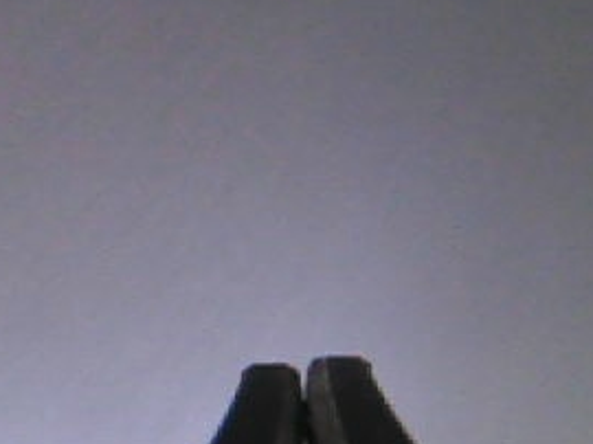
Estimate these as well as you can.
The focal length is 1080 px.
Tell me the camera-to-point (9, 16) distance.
10.2 in, roughly.

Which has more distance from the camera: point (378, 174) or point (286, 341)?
I think point (286, 341).

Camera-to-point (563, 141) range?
11.4 in from the camera.

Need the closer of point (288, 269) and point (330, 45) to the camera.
Looks like point (330, 45).

